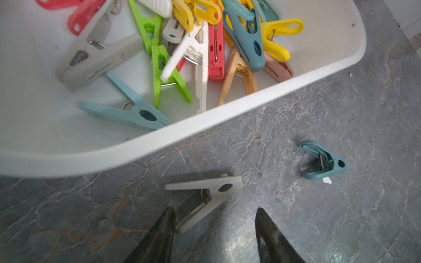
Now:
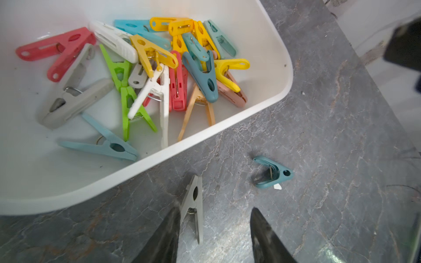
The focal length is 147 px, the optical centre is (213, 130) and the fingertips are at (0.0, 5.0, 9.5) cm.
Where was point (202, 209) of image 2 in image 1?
[241, 200]
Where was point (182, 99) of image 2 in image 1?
[222, 65]
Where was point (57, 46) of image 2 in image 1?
out of view
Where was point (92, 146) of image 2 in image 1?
[118, 111]
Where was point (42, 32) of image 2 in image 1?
out of view
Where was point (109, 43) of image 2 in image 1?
out of view
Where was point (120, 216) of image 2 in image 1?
[149, 201]
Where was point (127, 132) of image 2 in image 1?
[158, 99]
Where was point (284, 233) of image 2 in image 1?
[337, 237]
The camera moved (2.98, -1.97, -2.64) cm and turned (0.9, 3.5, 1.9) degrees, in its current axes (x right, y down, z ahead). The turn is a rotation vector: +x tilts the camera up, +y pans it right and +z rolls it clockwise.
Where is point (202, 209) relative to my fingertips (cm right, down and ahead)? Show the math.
In image 1: (241, 200)
Lens distortion: small
Without the rotation = (241, 200) rotated by (-0.9, -3.5, -1.9) degrees = (234, 201)
Shift in x = 234 - 202 = 32 px
Pixels from centre = 234 - 213 = 21 px
Depth = (focal length * move right - pixels from centre * move ahead) / shift = (147 * 2.98 - 21 * (-2.64)) / 32 = (438.06 - (-55.44)) / 32 = 493.5 / 32 = 15.4 cm
Right of the camera: about -1.2 cm
Down from the camera: about 7.8 cm
From the fingertips = (right, down, depth) - fingertips = (-1.2, 7.8, 15.4) - (0.0, 5.0, 9.5) = (-1.2, 2.8, 5.9) cm
If I closed now, would that point be between the fingertips? no
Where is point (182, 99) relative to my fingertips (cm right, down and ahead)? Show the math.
In image 1: (222, 65)
Lens distortion: small
Without the rotation = (222, 65) rotated by (-0.9, -3.5, -1.9) degrees = (211, 68)
Shift in y = 68 - 99 = -31 px
Pixels from centre = 68 - 130 = -62 px
Depth = (focal length * move down - pixels from centre * move ahead) / shift = (147 * (-1.97) - (-62) * (-2.64)) / (-31) = (-289.59 - 163.68) / (-31) = -453.27 / (-31) = 14.6 cm
Right of the camera: about -3.1 cm
Down from the camera: about -2.9 cm
From the fingertips = (right, down, depth) - fingertips = (-3.1, -2.9, 14.6) - (0.0, 5.0, 9.5) = (-3.1, -7.9, 5.1) cm
If I closed now, would that point be between the fingertips? no
